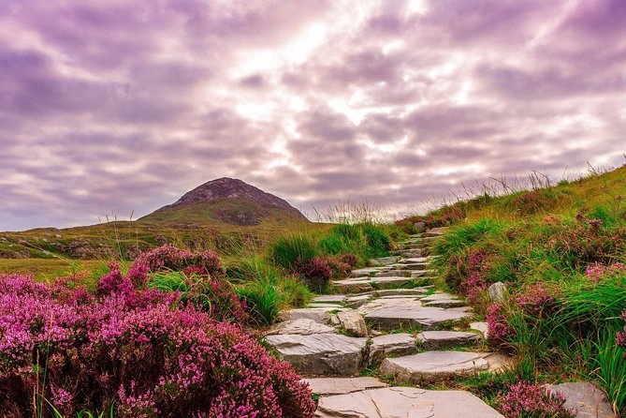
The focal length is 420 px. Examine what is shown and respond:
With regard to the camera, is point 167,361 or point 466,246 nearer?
point 167,361

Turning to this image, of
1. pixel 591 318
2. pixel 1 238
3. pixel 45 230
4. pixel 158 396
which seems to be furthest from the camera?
pixel 45 230

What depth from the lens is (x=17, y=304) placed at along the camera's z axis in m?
3.04

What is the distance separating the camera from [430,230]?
1688 cm

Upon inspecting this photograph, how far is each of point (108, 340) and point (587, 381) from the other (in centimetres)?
364

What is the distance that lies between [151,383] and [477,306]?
4970 millimetres

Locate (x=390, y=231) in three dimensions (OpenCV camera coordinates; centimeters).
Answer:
(284, 84, 1552)

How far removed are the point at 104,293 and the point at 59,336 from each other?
6.13ft

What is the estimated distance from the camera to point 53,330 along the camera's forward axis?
249 cm

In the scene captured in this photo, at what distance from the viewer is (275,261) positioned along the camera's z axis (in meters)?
9.59

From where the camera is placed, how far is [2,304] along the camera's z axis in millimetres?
3084

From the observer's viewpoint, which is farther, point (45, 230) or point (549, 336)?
point (45, 230)

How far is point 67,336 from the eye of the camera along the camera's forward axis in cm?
248

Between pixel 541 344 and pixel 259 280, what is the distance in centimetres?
428

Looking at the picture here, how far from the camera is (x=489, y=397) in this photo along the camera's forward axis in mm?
3533

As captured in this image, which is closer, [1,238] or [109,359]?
[109,359]

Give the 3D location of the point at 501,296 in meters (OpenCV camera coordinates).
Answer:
(2.49, 1.16, 5.63)

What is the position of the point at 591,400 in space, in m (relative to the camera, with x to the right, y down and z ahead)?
(2.09, 1.43, 3.18)

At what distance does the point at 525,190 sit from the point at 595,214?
32.2 feet

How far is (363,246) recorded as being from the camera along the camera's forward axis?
1255 cm

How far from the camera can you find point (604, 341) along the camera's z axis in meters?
3.71

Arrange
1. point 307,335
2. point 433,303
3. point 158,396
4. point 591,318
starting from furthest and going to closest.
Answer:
point 433,303
point 307,335
point 591,318
point 158,396

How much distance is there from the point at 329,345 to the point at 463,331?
174 centimetres
